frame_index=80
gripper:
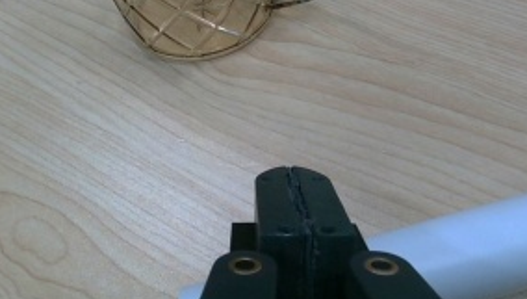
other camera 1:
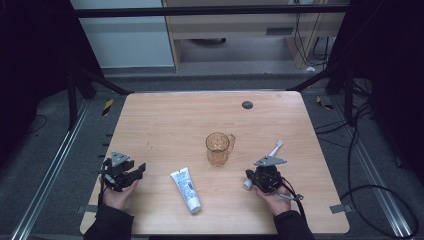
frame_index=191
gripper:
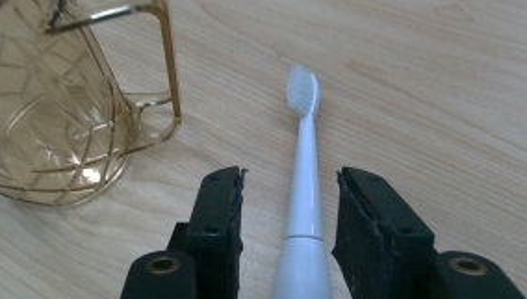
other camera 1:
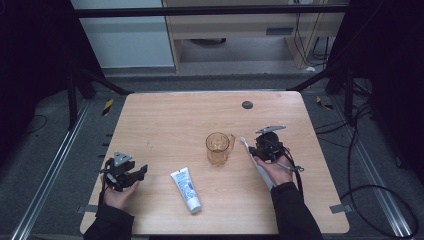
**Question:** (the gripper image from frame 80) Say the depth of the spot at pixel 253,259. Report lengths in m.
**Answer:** The spot at pixel 253,259 sits about 0.07 m away.

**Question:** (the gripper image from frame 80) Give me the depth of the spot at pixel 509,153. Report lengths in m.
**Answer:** Roughly 0.14 m from the viewpoint.

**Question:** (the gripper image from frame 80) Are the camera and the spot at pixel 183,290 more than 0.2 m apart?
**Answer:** no

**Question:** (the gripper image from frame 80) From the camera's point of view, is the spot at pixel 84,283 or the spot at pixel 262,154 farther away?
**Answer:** It's the spot at pixel 262,154.

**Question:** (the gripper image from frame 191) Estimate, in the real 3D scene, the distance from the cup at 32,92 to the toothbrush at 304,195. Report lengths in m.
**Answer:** roughly 0.11 m

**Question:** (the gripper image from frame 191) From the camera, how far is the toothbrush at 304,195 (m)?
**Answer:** That's 0.17 m.

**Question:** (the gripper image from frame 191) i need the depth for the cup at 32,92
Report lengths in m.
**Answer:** That's 0.13 m.

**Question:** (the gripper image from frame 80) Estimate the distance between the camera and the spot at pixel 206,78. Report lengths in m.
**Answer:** About 0.17 m from the camera.

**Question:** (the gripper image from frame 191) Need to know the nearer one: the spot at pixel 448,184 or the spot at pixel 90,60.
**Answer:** the spot at pixel 90,60

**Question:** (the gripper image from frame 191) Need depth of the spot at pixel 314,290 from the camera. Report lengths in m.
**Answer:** That's 0.15 m.

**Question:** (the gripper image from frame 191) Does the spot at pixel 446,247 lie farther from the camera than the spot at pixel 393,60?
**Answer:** no

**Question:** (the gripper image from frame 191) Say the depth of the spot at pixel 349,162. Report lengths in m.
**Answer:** Its depth is about 0.19 m.

